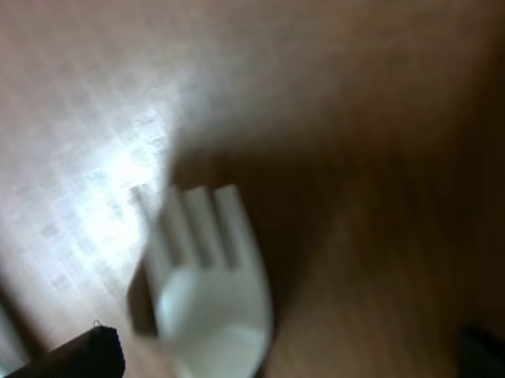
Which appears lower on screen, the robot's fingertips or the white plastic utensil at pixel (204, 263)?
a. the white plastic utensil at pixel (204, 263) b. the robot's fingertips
b
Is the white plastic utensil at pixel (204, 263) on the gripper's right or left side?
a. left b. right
a
